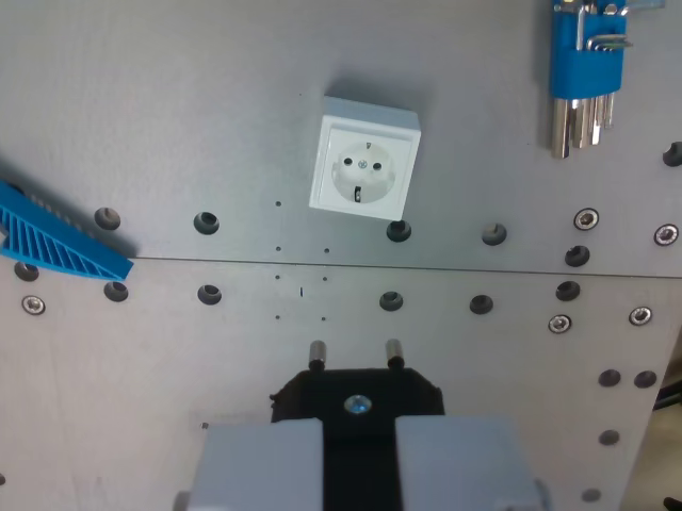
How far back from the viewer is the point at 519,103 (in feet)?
1.41

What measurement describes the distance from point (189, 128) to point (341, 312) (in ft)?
0.58

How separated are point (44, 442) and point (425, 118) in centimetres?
41.1

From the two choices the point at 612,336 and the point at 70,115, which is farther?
the point at 612,336

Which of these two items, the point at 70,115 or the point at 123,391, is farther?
the point at 123,391

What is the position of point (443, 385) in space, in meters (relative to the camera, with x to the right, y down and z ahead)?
(0.082, 0.102, 0.534)

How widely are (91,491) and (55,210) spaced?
0.871ft

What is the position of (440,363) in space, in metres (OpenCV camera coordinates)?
(0.078, 0.082, 0.524)

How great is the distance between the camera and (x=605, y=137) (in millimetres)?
442

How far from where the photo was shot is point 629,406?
1.790 feet

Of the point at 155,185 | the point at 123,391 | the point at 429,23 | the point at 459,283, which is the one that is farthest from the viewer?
the point at 123,391

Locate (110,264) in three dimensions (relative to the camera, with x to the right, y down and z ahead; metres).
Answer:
(-0.163, 0.002, 0.452)

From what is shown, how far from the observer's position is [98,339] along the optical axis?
0.51 m

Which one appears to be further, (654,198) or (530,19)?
(654,198)

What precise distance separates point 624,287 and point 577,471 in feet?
0.60

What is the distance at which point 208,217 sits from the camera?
0.46 m

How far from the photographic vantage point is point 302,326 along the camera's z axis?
0.51 meters

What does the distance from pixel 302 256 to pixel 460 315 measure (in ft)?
0.44

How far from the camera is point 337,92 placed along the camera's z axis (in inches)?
16.70

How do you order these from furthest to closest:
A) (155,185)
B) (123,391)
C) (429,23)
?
(123,391)
(155,185)
(429,23)

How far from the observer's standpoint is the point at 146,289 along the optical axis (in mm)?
488

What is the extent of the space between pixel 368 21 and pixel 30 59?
0.708 feet

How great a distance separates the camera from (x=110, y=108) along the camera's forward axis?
42.8cm
